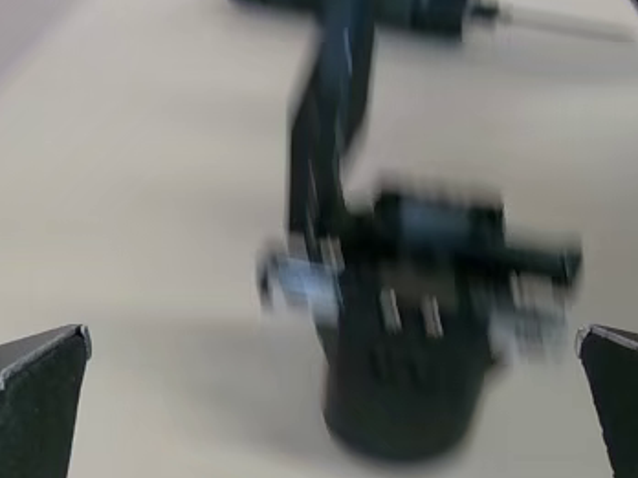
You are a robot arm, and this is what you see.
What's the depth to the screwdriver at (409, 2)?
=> approximately 17.0 in
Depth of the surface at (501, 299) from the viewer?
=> approximately 6.6 in
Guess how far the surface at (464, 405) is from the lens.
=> approximately 7.4 in
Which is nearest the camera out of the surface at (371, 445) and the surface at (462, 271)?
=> the surface at (462, 271)
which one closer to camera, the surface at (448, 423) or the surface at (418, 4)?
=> the surface at (448, 423)
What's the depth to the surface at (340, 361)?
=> approximately 7.3 in
